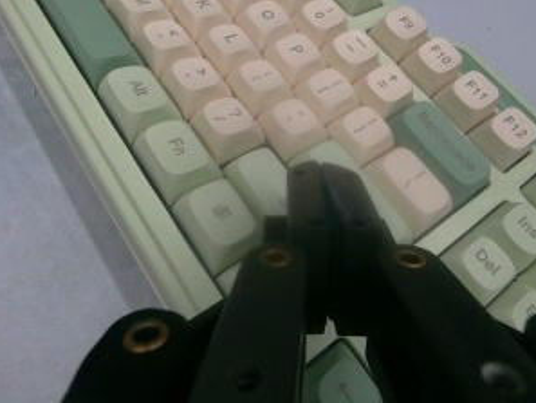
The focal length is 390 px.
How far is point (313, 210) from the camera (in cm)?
8.2
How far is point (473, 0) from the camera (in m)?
0.253
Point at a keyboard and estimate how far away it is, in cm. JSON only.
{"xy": [221, 74], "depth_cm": 13.2}
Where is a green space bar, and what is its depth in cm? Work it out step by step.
Position in the image: (101, 49)
Endpoints: (56, 32), (102, 3)
Apparent size = √((102 − 56)² + (32 − 3)²) = 54 px
Physical size ≈ 1.8 cm
Depth = focal length × physical size / apparent size = 390 × 1.8 / 54 = 13.0 cm
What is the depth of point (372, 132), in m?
0.127
